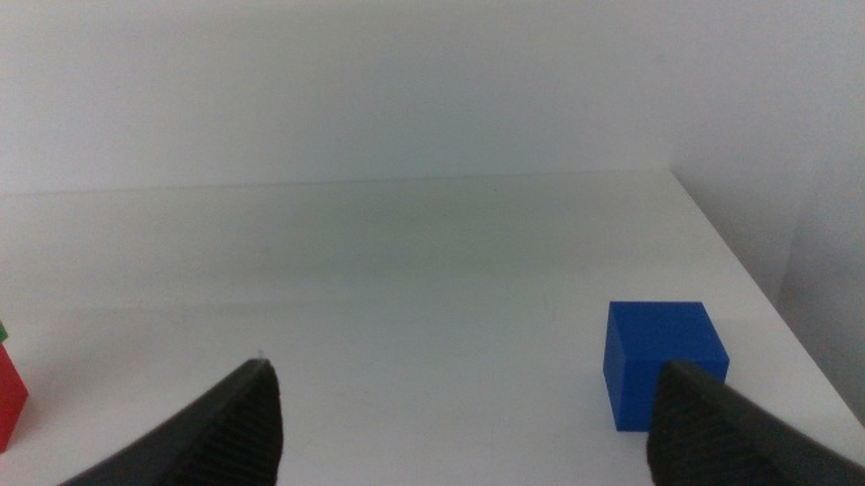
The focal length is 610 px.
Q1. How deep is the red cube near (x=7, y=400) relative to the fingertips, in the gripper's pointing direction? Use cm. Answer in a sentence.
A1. Along the gripper's pointing direction, the red cube near (x=7, y=400) lies ahead of the fingertips by 20.0 cm.

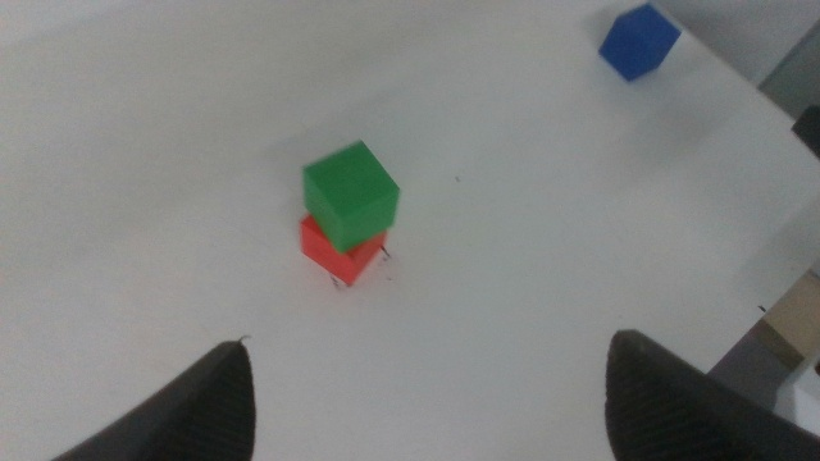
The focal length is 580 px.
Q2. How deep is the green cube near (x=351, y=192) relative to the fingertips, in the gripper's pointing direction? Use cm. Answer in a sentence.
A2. Along the gripper's pointing direction, the green cube near (x=351, y=192) lies ahead of the fingertips by 28.9 cm.

